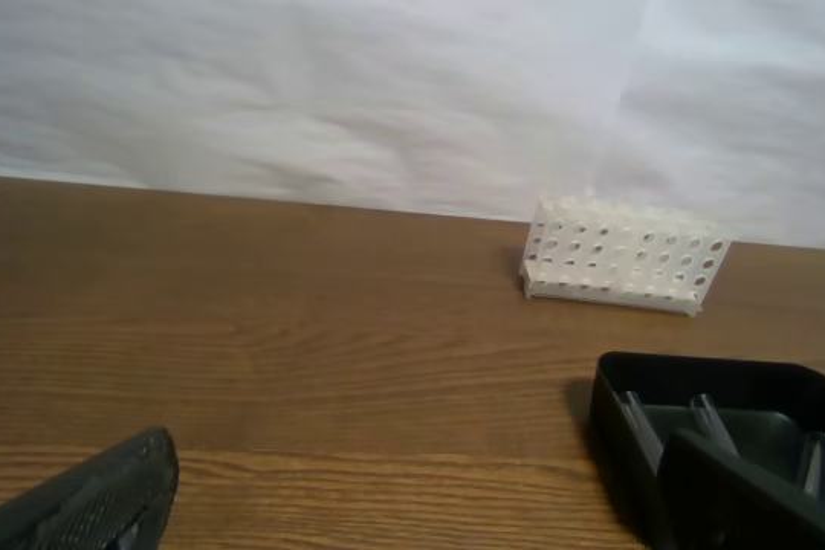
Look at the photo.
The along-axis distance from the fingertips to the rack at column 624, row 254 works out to 37.0 centimetres.
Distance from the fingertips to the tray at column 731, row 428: 36.3 centimetres.
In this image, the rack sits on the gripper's right.
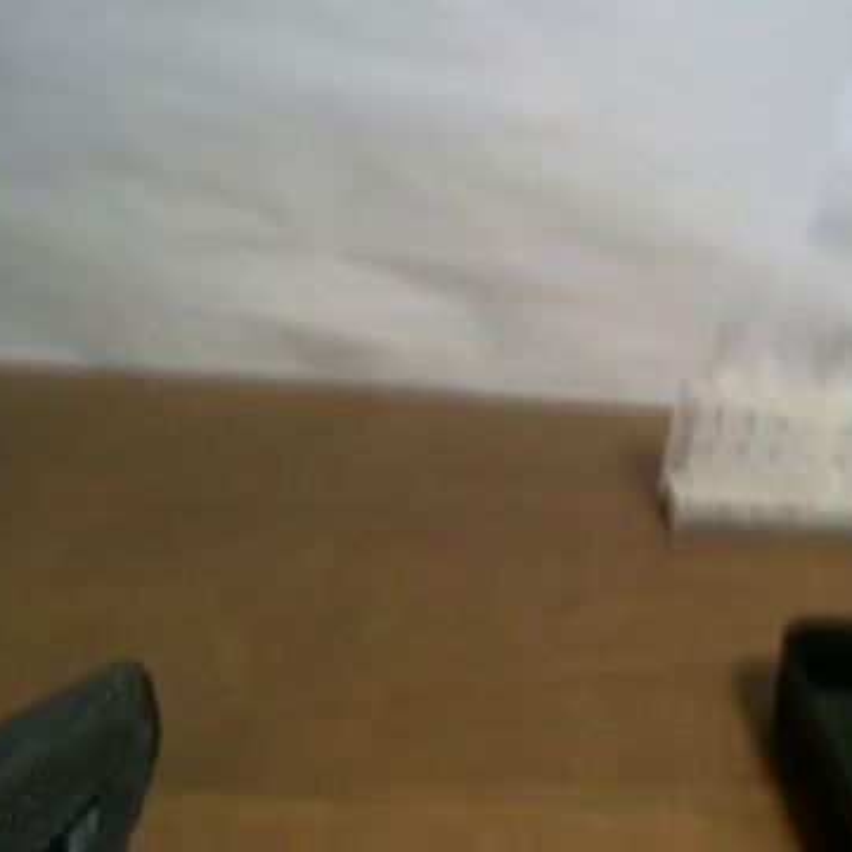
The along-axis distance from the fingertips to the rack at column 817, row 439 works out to 35.8 centimetres.
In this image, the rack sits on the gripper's right.
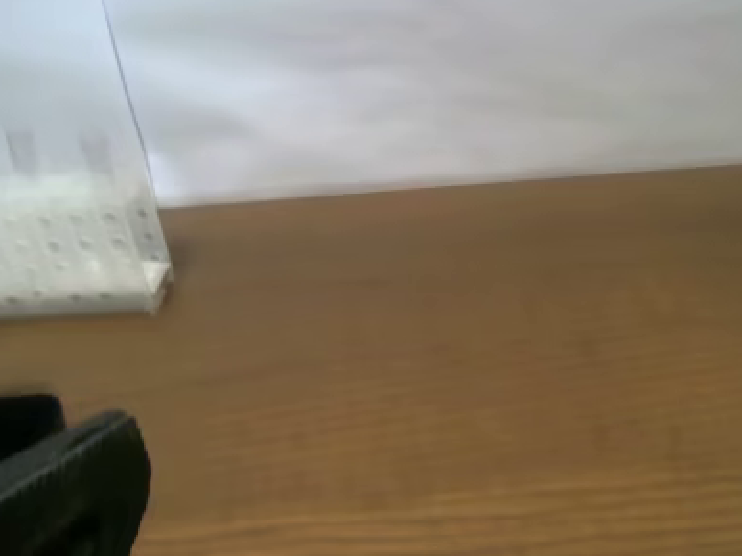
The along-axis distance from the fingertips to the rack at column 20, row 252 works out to 27.3 centimetres.
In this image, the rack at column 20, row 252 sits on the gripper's left.
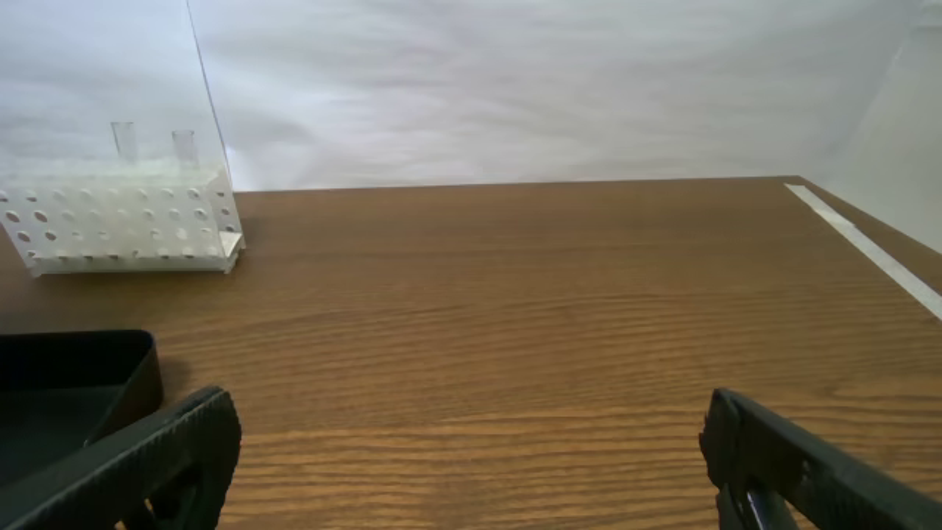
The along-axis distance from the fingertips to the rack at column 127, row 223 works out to 28.3 centimetres.
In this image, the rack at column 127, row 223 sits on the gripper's left.
